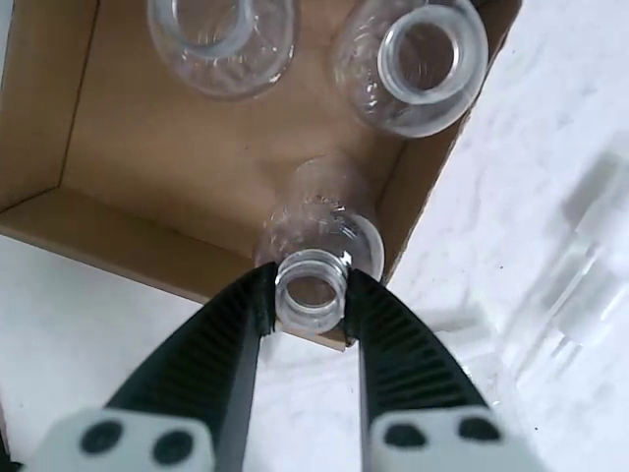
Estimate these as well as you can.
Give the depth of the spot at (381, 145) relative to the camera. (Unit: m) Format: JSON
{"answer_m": 0.223}
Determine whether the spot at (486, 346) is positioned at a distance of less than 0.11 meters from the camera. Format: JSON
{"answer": false}
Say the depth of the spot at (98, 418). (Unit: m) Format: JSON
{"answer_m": 0.076}
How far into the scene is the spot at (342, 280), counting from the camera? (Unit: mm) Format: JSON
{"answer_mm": 134}
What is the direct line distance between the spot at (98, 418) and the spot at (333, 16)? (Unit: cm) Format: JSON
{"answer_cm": 19.1}
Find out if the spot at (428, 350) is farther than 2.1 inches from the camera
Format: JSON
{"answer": true}
